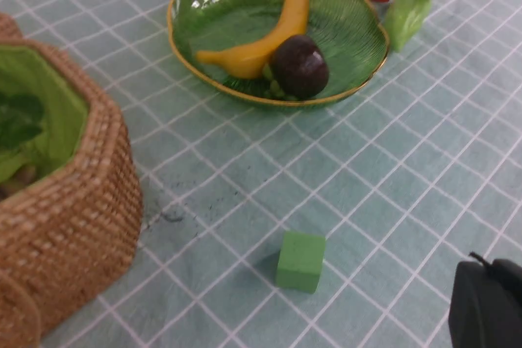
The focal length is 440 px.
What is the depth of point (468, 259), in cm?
42.4
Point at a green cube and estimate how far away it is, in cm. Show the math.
Pixel: (300, 268)
Edge pixels: (295, 289), (305, 233)
Apparent span = sqrt((305 - 295)**2 + (289 - 233)**2) = 57 px
True span ~ 4.8 cm
Distance = focal length * true span / apparent span = 440 * 4.8 / 57 = 37.1 cm
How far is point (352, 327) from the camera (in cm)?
36.3
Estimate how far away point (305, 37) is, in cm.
47.8
